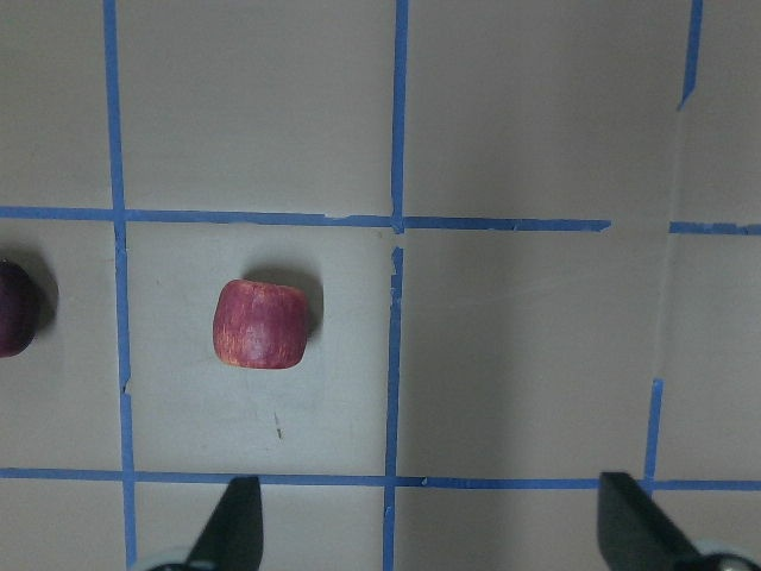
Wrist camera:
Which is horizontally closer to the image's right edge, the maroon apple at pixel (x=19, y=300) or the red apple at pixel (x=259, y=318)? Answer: The red apple
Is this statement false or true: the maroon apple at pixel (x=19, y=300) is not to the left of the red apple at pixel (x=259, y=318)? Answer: False
